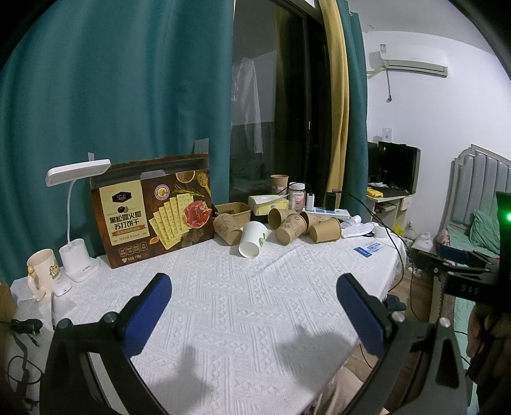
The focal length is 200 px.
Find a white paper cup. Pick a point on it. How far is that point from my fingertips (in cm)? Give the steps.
Where the fingertips would meet: pixel (253, 268), depth ≈ 13.1 cm
White paper cup: pixel (254, 235), depth ≈ 50.4 cm
Ahead = object depth − fingertip depth = 50.4 − 13.1 = 37.3 cm
Right of the fingertips ≈ 0.4 cm
Down from the fingertips ≈ 1.2 cm
Distance = √(ahead² + right² + down²) = √(37.3² + 0.4² + 1.2²) = 37.3 cm
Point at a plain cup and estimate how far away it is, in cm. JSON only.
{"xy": [325, 231], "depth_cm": 55.2}
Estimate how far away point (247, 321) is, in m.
0.308
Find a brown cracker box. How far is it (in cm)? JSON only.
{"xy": [151, 206], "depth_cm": 45.6}
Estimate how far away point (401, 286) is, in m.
1.286
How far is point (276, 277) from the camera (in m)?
0.428
